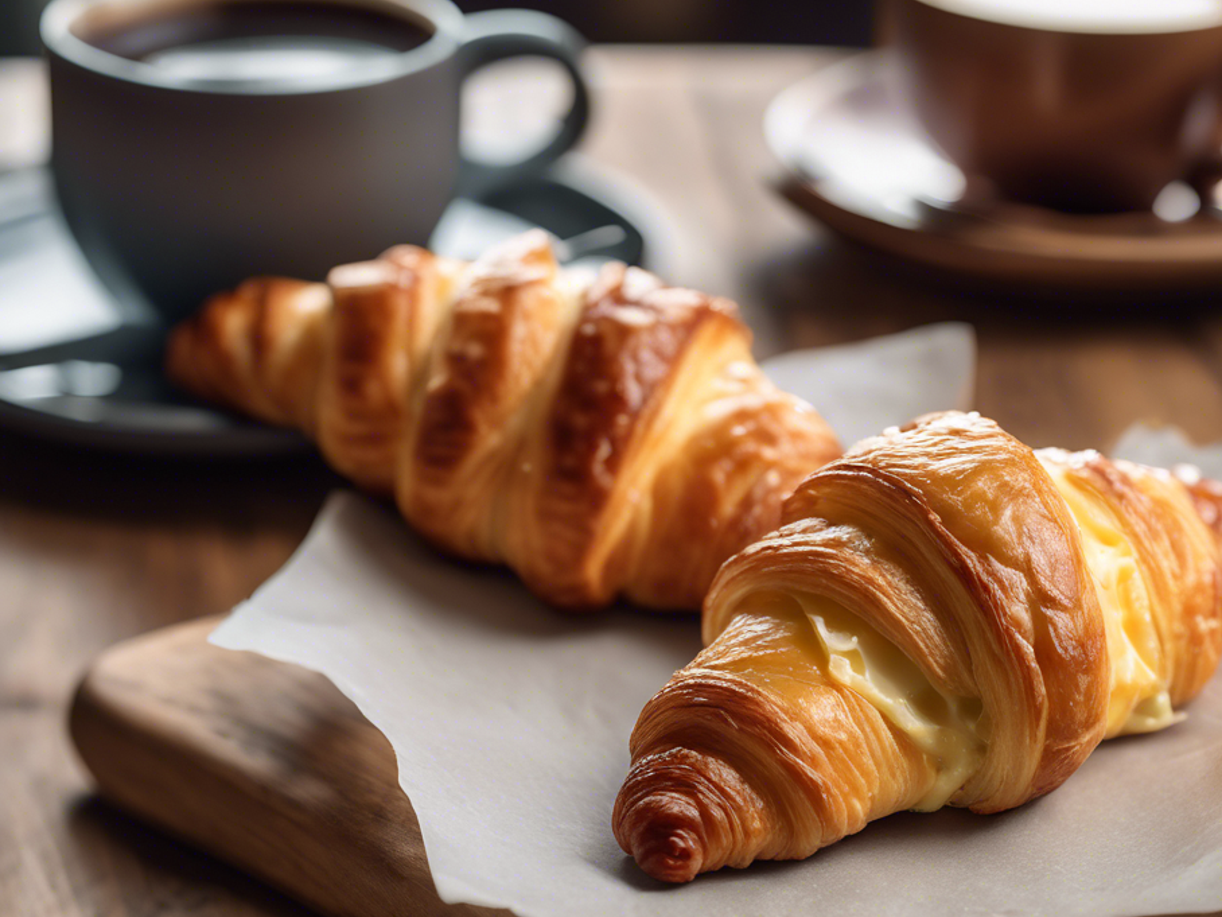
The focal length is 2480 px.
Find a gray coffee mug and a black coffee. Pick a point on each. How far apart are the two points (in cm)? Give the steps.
Gray coffee mug: at (272, 135), depth ~ 53.7 cm
Black coffee: at (256, 39), depth ~ 57.0 cm
Difference in the image plane ~ 2.9 cm
Depth difference = 57.0 - 53.7 = 3.3 cm
Straight-line distance = sqrt(difference in the image plane**2 + depth difference**2) = sqrt(2.9**2 + 3.3**2) = 4.4 cm
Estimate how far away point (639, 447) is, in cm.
47.5
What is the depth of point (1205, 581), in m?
0.448
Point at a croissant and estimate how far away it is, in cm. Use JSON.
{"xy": [938, 638], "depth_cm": 41.6}
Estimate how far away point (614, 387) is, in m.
0.473
